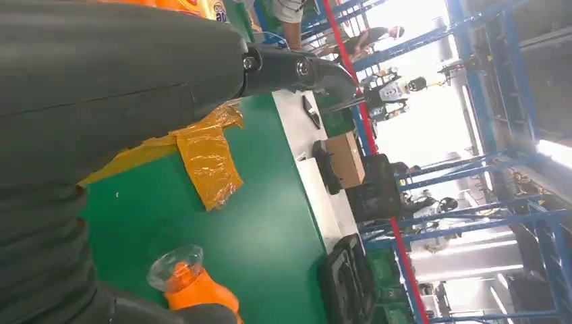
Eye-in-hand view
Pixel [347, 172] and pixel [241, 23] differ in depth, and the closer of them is pixel [241, 23].
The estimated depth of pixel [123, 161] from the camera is 31.7 cm.
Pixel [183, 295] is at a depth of 27.9 cm.
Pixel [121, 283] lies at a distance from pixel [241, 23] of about 66.3 cm.
